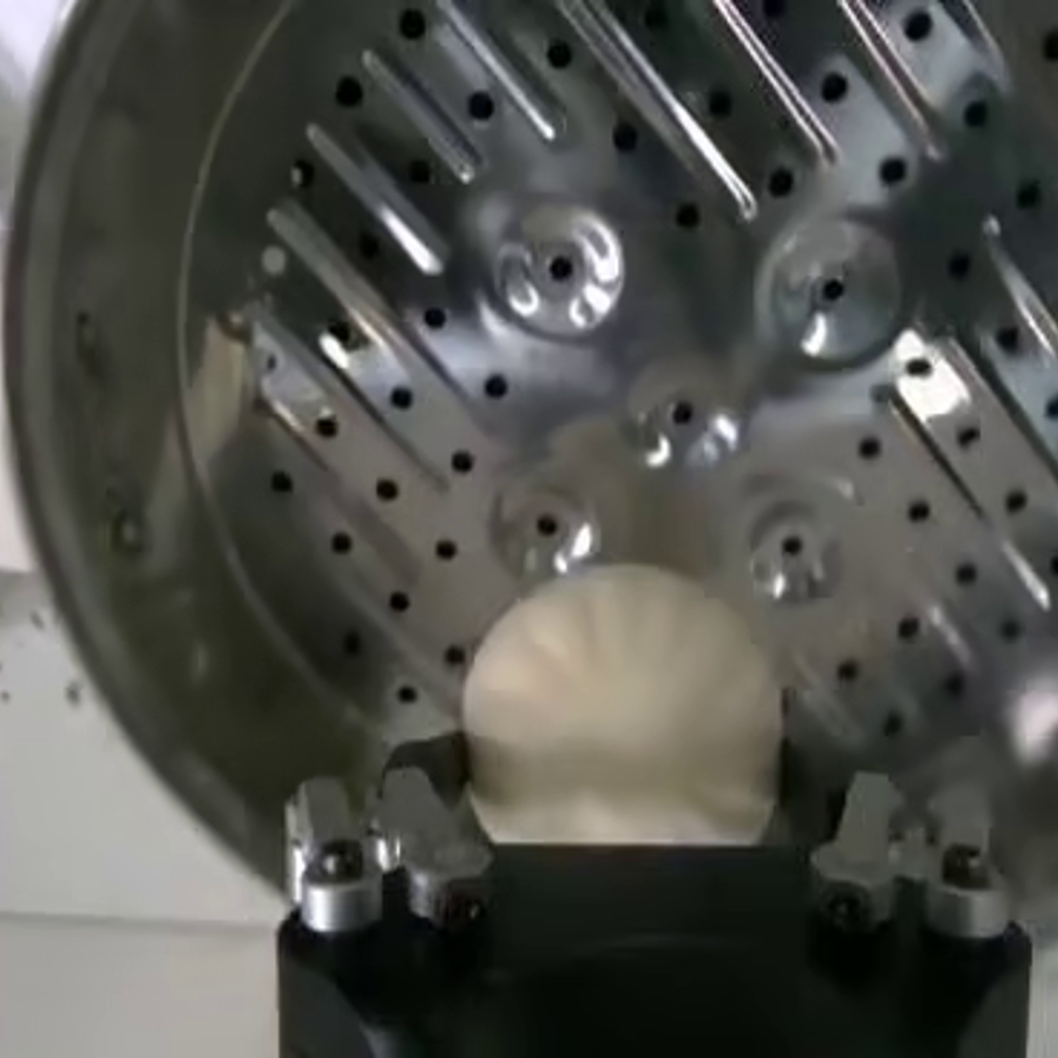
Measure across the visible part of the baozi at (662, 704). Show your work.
Physical size ≈ 7.8 cm
Endpoints: (464, 704), (780, 704)
Size in the image = 780 − 464 = 316 px
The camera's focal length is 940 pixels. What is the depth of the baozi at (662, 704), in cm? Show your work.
Depth = focal length × physical size ÷ size in the image = 940 × 7.8 ÷ 316 = 23.2 cm
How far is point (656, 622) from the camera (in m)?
0.230
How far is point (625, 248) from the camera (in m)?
0.243
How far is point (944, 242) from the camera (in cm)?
23.8
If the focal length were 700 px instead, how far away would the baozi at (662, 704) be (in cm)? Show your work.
Depth = focal length × physical size ÷ size in the image = 700 × 7.8 ÷ 316 = 17.3 cm
